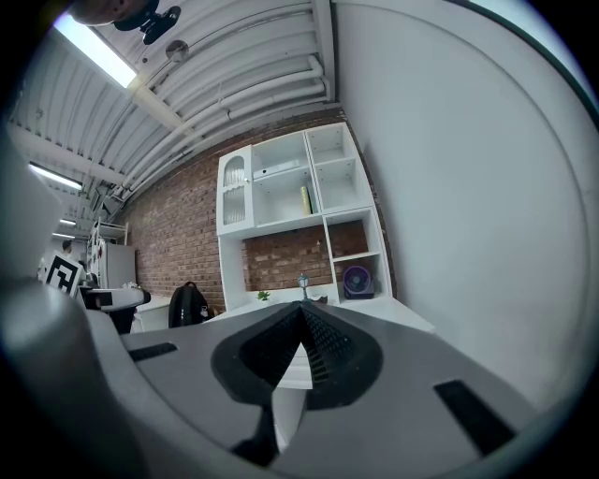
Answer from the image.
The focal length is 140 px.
depth of the surface at (357, 252)
[1] 104 cm
[2] 175 cm
Answer: 1
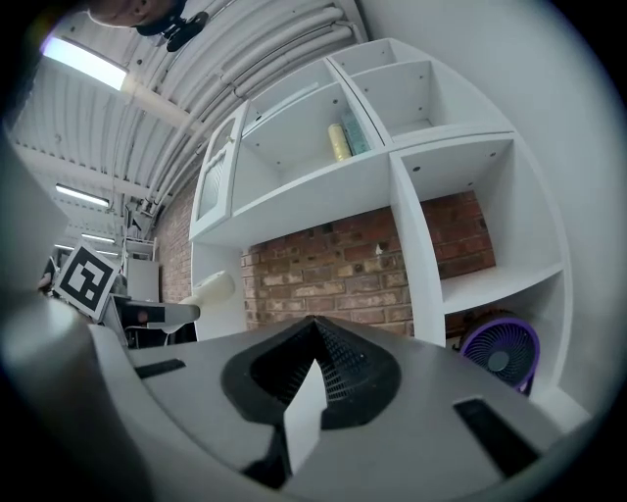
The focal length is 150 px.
depth of the surface at (289, 154)
[1] 57 cm
[2] 250 cm
[3] 119 cm
[4] 27 cm
Answer: 1
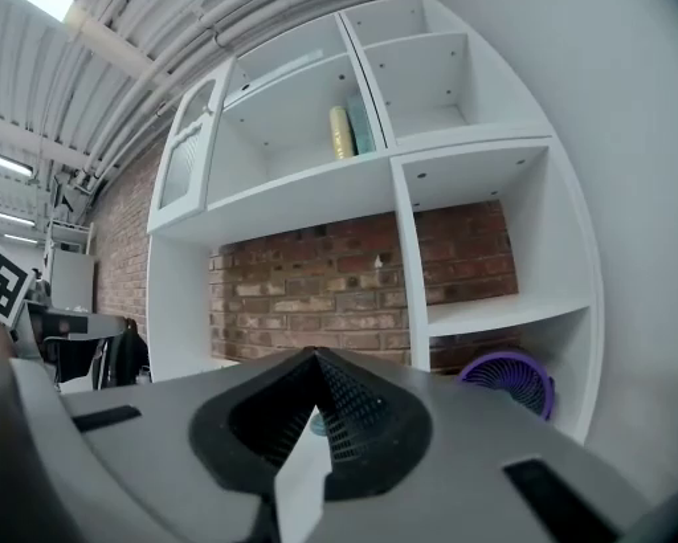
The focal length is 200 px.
depth of the surface at (397, 121)
[1] 52 cm
[2] 102 cm
Answer: 1
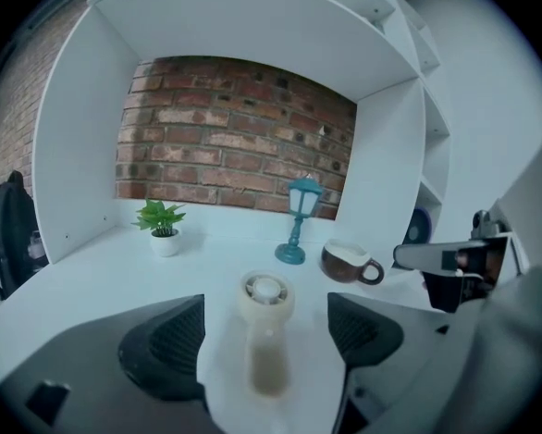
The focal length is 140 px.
depth of the surface at (330, 233)
[1] 20 cm
[2] 14 cm
[3] 31 cm
[4] 47 cm
Answer: 4
